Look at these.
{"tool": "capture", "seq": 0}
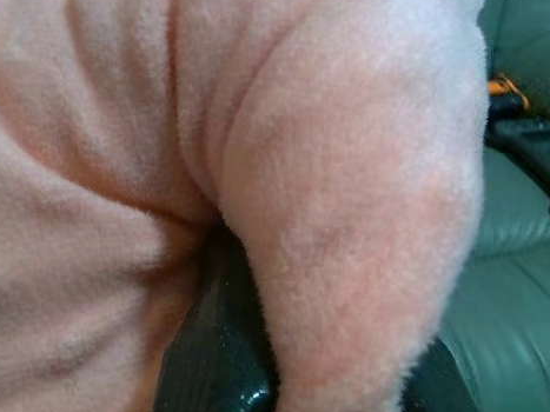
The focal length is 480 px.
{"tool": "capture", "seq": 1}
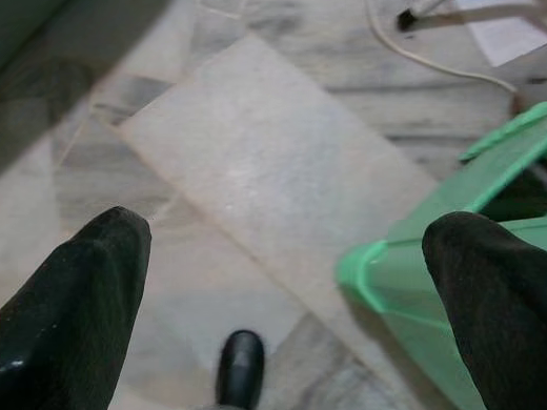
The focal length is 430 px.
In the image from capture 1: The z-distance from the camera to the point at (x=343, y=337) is 66 cm.
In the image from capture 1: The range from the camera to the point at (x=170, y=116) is 72 cm.
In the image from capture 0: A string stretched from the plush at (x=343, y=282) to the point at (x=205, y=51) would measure 4 cm.
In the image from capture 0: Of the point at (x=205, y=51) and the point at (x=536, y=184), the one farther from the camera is the point at (x=536, y=184).
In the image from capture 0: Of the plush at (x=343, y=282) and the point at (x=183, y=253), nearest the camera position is the plush at (x=343, y=282).
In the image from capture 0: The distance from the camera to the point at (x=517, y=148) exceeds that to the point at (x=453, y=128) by 69 cm.
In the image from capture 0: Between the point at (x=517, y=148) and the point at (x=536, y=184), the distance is 8 cm.
